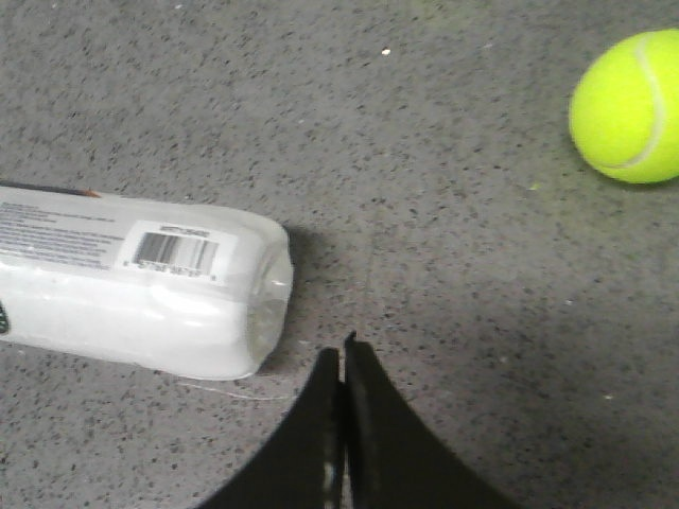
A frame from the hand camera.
Which is the more distant of the spot at pixel (230, 95) and the spot at pixel (628, 126)?
(1) the spot at pixel (230, 95)
(2) the spot at pixel (628, 126)
-> (1)
Depth reading at the spot at pixel (590, 472)?
(1) 34.8 cm
(2) 21.6 cm
-> (2)
What is the distance between the spot at pixel (230, 95) and the spot at pixel (590, 472), measured point to point?
(1) 27.1 cm
(2) 12.5 cm
(3) 2.7 cm
(4) 5.8 cm
-> (1)
What's the depth to the spot at pixel (128, 390)?
(1) 12.3 cm
(2) 25.7 cm
-> (2)
The spot at pixel (628, 126) and the spot at pixel (227, 175): distance?
(1) 9.5 cm
(2) 4.5 cm
(3) 20.1 cm
(4) 42.7 cm
-> (3)
What's the depth to the spot at pixel (91, 415)?
(1) 94.0 cm
(2) 25.4 cm
(3) 48.9 cm
-> (2)
For the spot at pixel (227, 175) and the spot at pixel (486, 435), whose distance to the camera is larger?
(1) the spot at pixel (227, 175)
(2) the spot at pixel (486, 435)
-> (1)
